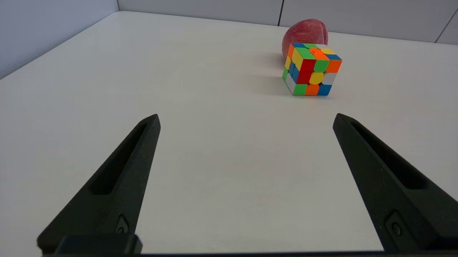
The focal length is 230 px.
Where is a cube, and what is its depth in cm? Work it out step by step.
Position in the image: (313, 63)
Edge pixels: (284, 67), (337, 72)
Size in the image = √((337 − 284)² + (72 − 67)²) = 53 px
Actual size ≈ 7.6 cm
Depth = focal length × actual size ÷ size in the image = 230 × 7.6 ÷ 53 = 33.0 cm
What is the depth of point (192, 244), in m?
0.165
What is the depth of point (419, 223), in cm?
6.6
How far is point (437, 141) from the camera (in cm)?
27.6
